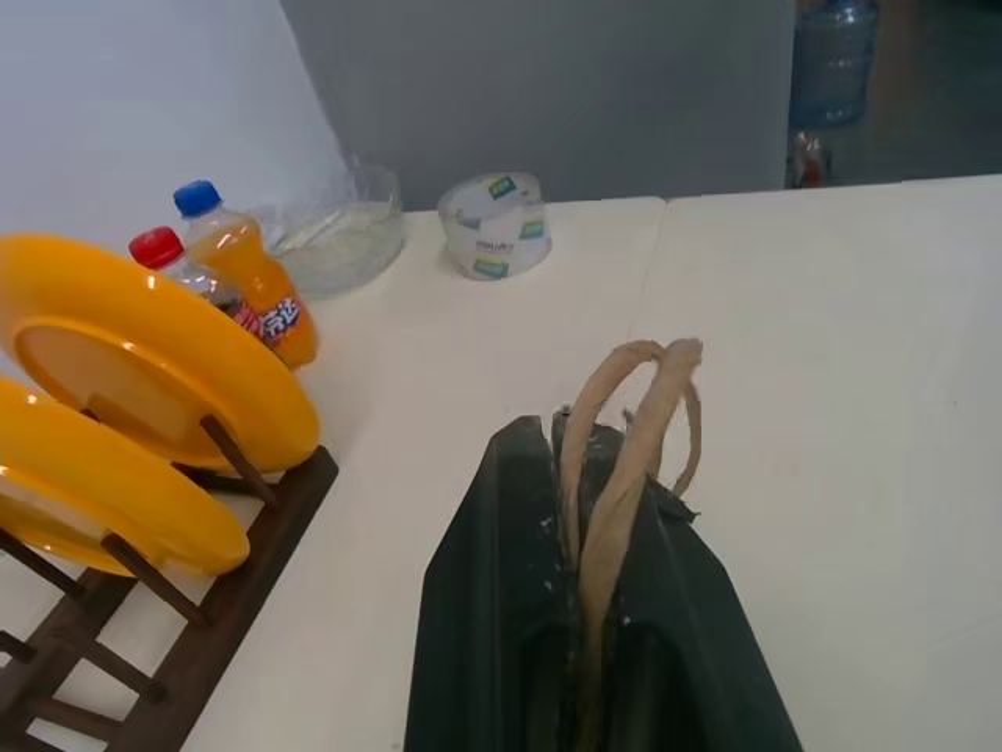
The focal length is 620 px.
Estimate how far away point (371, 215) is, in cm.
58.3
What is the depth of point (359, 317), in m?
0.55
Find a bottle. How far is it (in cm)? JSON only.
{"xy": [221, 238], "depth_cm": 42.9}
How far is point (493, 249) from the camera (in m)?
0.52
